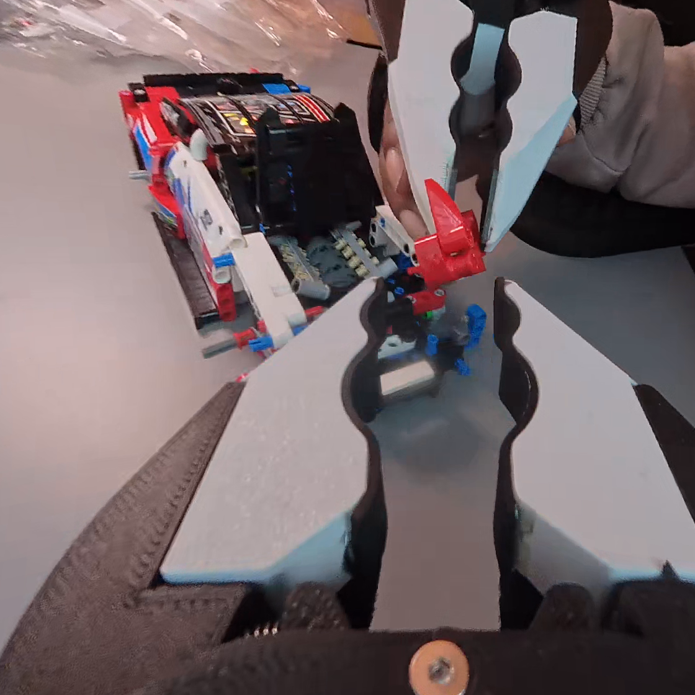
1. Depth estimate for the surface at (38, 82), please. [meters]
0.443 m
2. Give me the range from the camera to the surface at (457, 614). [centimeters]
16.7 cm
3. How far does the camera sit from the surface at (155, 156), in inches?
11.3 in
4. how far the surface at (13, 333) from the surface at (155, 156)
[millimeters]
111 mm
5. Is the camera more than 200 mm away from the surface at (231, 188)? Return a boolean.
True
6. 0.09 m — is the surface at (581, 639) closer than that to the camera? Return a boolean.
True
